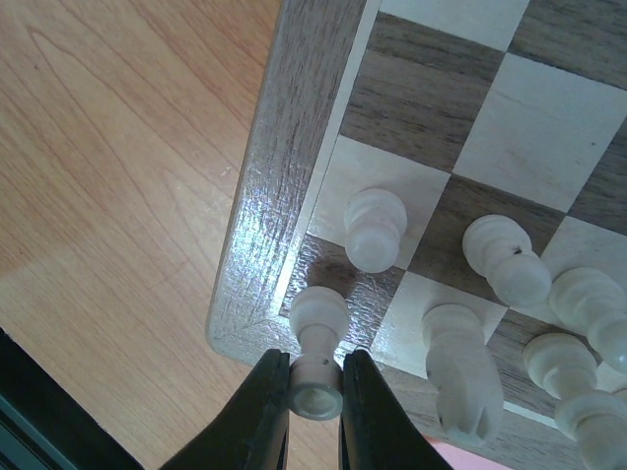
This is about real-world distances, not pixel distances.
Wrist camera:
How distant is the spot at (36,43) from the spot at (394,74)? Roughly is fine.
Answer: 0.13m
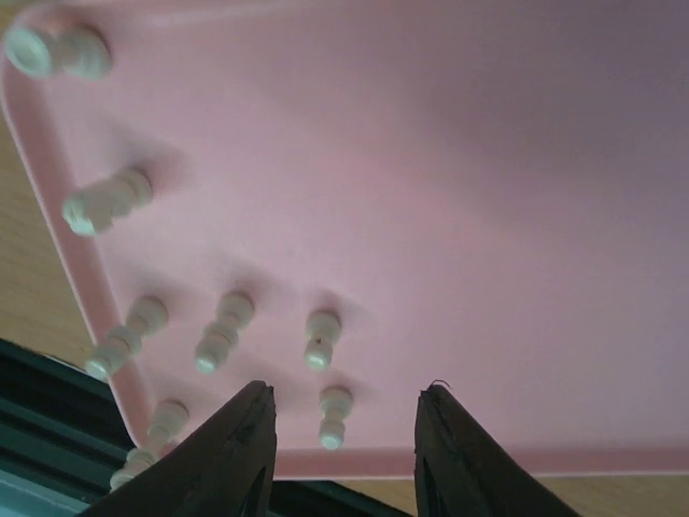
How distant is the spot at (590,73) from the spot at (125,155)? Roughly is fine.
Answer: 0.18m
